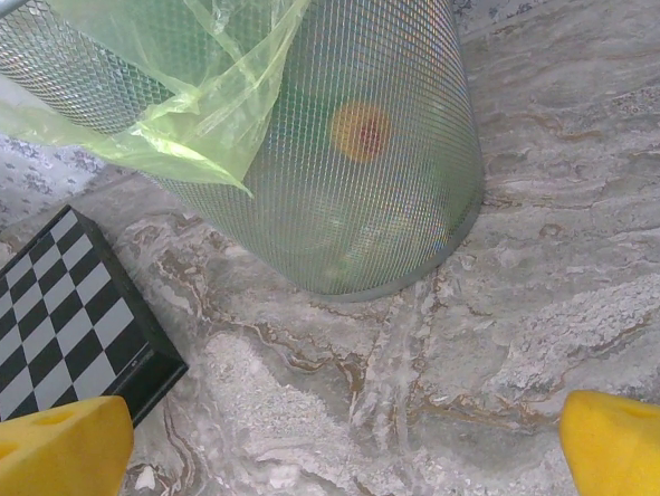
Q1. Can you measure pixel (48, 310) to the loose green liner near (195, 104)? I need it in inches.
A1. about 16.9 inches

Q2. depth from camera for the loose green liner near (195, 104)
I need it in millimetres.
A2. about 169 millimetres

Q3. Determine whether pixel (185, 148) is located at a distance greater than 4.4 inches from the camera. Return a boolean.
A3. true

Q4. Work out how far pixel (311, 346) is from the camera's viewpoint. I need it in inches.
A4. about 13.9 inches

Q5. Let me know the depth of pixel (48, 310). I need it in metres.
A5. about 0.488 metres

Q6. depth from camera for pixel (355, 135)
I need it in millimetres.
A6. about 221 millimetres

